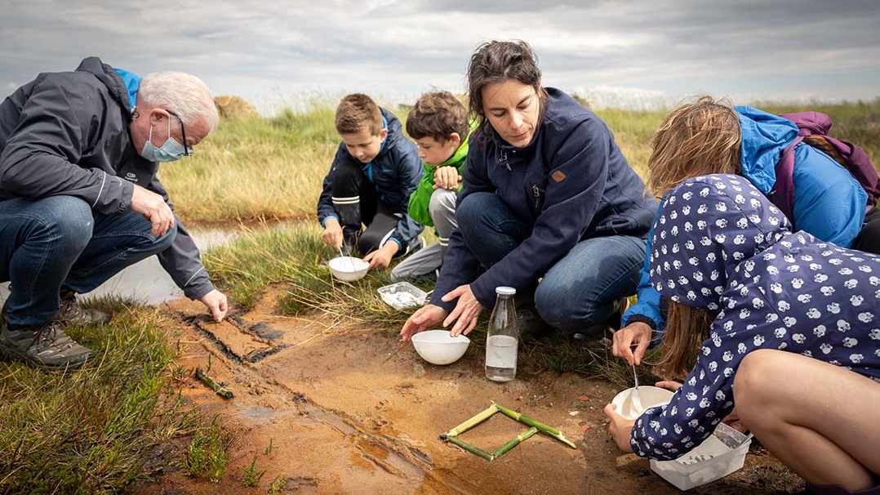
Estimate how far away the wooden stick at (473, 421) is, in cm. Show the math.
Opposite edges: (442, 439), (497, 407)
Physical span ~ 25.9 cm
Span in pixels = sqrt((497 - 442)**2 + (439 - 407)**2) = 64 px
Focal length ~ 690 px
Depth = focal length * physical span / span in pixels = 690 * 25.9 / 64 = 279.2 cm
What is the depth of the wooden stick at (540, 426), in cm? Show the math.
Opposite edges: (493, 404), (575, 444)
Physical span ~ 36.8 cm
Span in pixels = sqrt((575 - 493)**2 + (444 - 404)**2) = 91 px
Depth = focal length * physical span / span in pixels = 690 * 36.8 / 91 = 279.0 cm
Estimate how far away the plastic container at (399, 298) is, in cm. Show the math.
Opposite edges: (384, 302), (427, 292)
Physical span ~ 26.1 cm
Span in pixels = sqrt((427 - 384)**2 + (302 - 292)**2) = 44 px
Depth = focal length * physical span / span in pixels = 690 * 26.1 / 44 = 409.3 cm
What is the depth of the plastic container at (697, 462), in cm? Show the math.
Opposite edges: (664, 480), (751, 435)
Physical span ~ 33.9 cm
Span in pixels = sqrt((751 - 664)**2 + (480 - 435)**2) = 98 px
Depth = focal length * physical span / span in pixels = 690 * 33.9 / 98 = 238.7 cm
